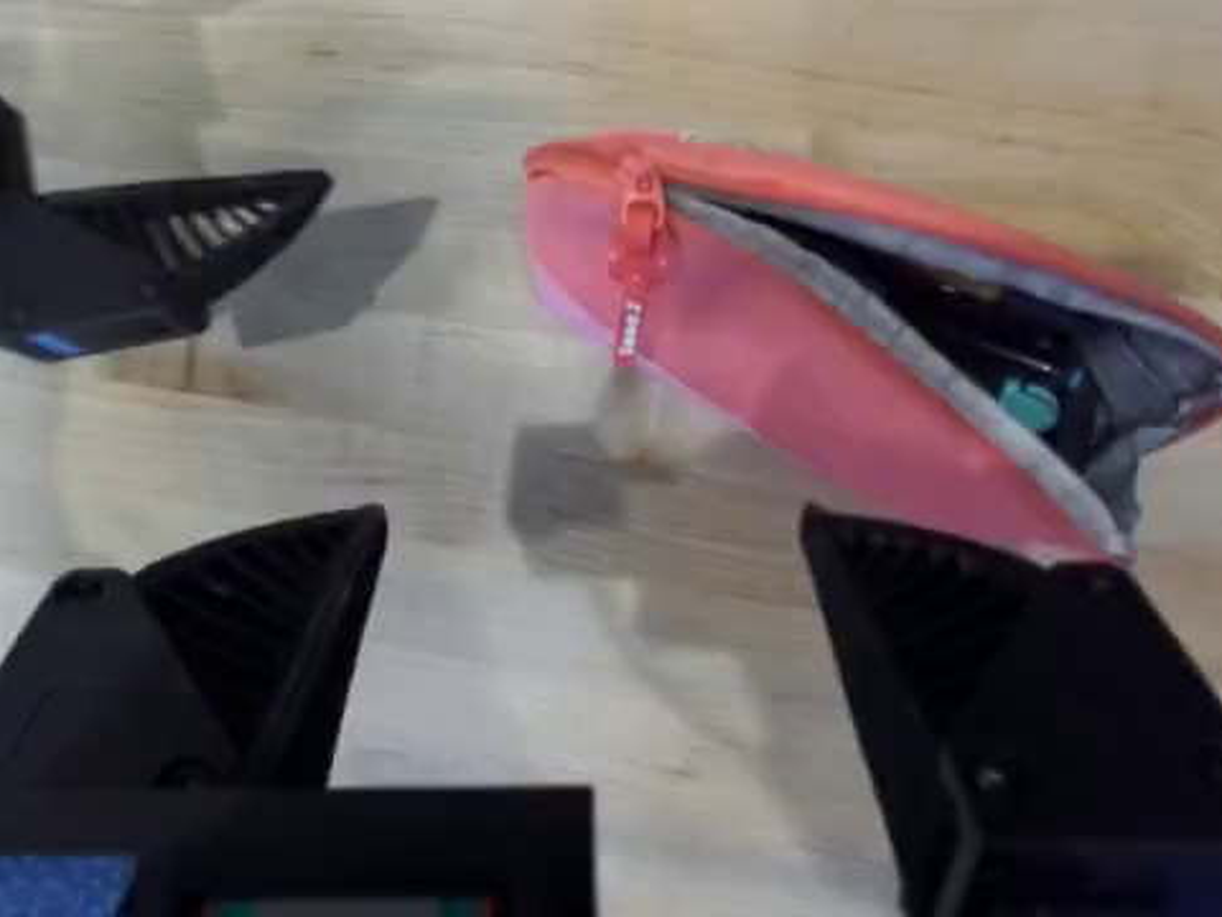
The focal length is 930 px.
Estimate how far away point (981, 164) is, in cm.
33.9
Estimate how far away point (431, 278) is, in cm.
37.8
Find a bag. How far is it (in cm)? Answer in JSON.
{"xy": [905, 342], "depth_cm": 27.4}
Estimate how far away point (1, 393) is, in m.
0.42
